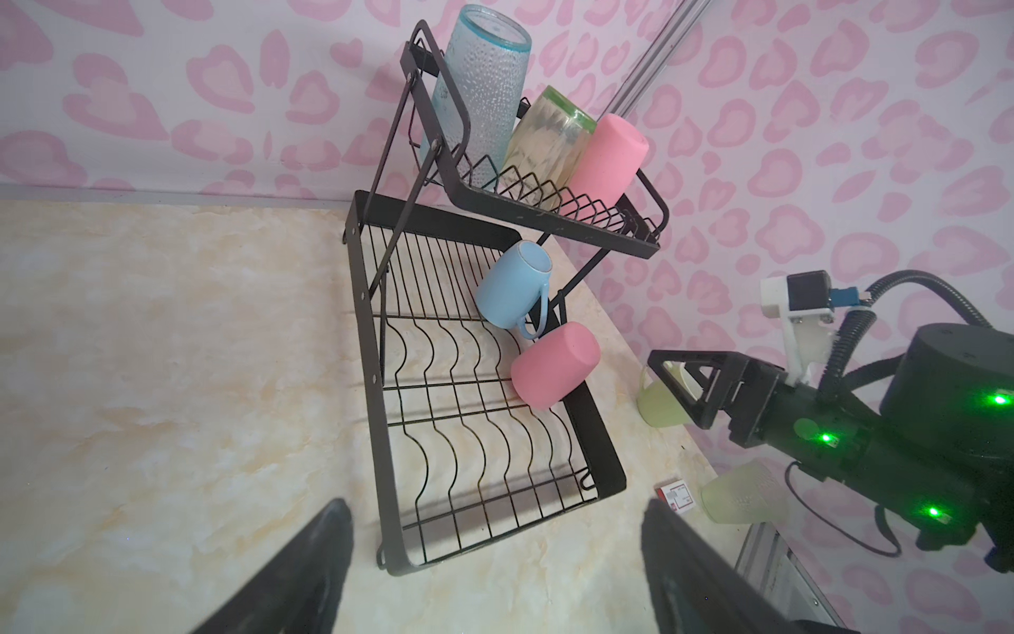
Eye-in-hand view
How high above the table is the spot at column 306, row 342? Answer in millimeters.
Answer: The spot at column 306, row 342 is 0 millimeters above the table.
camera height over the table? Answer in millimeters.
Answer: The lens's height over the table is 374 millimeters.
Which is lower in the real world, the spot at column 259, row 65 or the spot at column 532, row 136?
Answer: The one that's lower is the spot at column 259, row 65.
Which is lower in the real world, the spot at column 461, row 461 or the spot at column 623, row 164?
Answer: The one that's lower is the spot at column 461, row 461.
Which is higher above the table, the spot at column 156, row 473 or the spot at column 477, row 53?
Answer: Of the spot at column 156, row 473 and the spot at column 477, row 53, the spot at column 477, row 53 is higher.
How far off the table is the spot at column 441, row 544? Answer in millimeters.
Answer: The spot at column 441, row 544 is 15 millimeters above the table.
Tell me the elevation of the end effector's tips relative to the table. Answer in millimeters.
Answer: The fingertips are 283 millimeters off the table.
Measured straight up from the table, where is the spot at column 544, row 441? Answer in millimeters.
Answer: The spot at column 544, row 441 is 19 millimeters above the table.
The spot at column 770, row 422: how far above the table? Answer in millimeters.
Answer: Measured up from the table, the spot at column 770, row 422 is at 251 millimeters.
